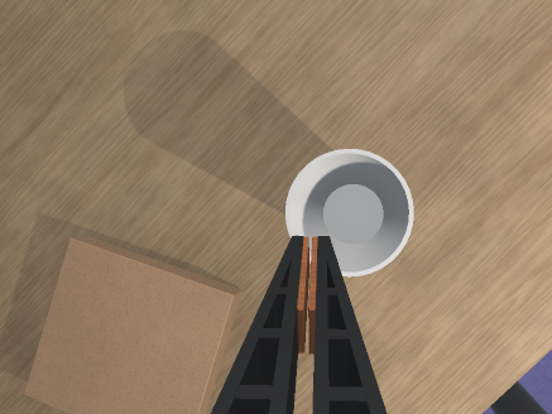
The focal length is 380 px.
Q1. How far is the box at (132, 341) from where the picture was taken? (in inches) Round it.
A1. About 14 inches

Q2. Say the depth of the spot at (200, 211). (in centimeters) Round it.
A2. About 36 centimeters

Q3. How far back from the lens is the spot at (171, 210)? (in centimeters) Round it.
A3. About 37 centimeters

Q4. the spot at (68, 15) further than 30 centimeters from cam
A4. Yep

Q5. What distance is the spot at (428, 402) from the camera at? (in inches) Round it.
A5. About 12 inches

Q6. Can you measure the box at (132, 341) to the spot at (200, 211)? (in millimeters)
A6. About 128 millimeters

